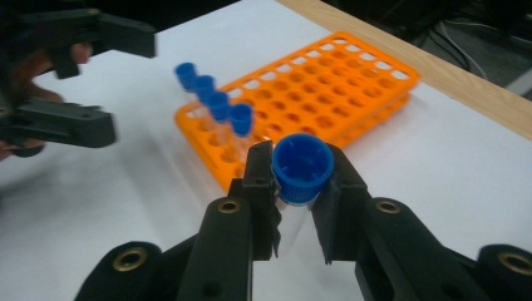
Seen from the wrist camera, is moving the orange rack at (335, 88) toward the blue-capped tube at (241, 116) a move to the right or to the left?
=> left
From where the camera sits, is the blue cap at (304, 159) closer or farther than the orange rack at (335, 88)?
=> closer
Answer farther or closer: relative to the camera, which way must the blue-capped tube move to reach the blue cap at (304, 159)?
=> closer
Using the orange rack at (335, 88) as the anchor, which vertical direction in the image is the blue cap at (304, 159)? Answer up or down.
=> down
